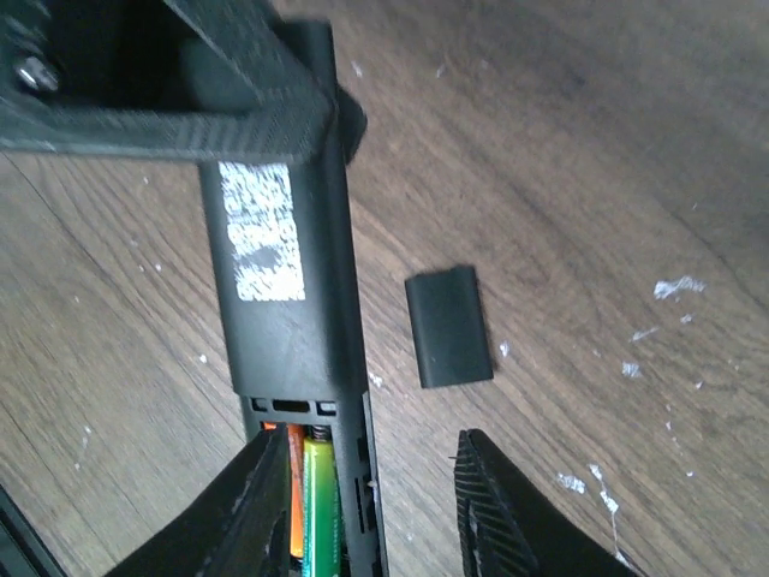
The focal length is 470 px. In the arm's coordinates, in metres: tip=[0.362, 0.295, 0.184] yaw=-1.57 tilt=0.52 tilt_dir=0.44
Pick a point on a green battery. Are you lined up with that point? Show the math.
Green battery: at (319, 451)
Going straight down, the gripper lands at: (459, 361)
Gap right in the picture ≈ -0.024 m
Gap up in the picture ≈ -0.008 m
Picture right, in the arm's axes = (cos(yaw), sin(yaw)) = (cos(-1.57), sin(-1.57)) = (0.001, -1.000)
Picture up, in the arm's axes = (-sin(yaw), cos(yaw)) = (1.000, 0.001)
Move = gap right · picture right + gap up · picture up = -0.024 · (0.001, -1.000) + (-0.008) · (1.000, 0.001) = (-0.008, 0.024) m
Target = tip + move = (0.362, 0.295) + (-0.008, 0.024) = (0.354, 0.319) m
Length of the move = √((-0.008)² + 0.024²) = 0.025 m
Lined up (within 0.02 m)? 0.025 ≥ 0.02, so no
